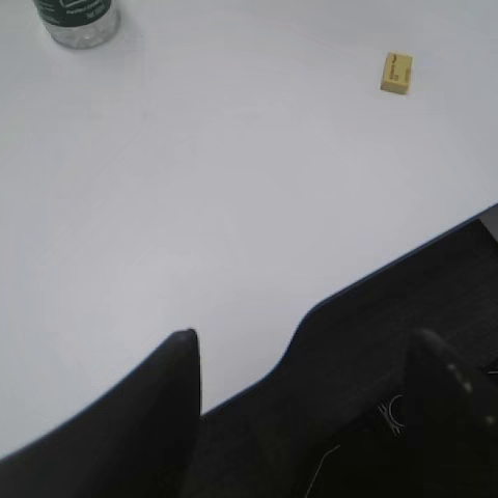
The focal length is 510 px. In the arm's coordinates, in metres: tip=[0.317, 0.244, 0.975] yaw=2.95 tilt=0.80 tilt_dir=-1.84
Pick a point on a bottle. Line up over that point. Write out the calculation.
Bottle: at (77, 23)
Going straight down, the gripper lands at: (257, 453)
Offset right in the image: about -0.153 m
Offset up in the image: about 0.287 m
Image right, in the arm's axes = (cos(yaw), sin(yaw)) = (cos(2.95), sin(2.95)) = (-0.982, 0.190)
Image up, in the arm's axes = (-sin(yaw), cos(yaw)) = (-0.190, -0.982)
Move = offset right * image right + offset up * image up = -0.153 * (-0.982, 0.190) + 0.287 * (-0.190, -0.982) = (0.096, -0.311) m
New position = tip + move = (0.317, 0.244) + (0.096, -0.311) = (0.413, -0.067) m
Distance to move = sqrt(0.096^2 + (-0.311)^2) = 0.325 m
Lined up already (within 0.02 m)? 0.325 >= 0.02, so no
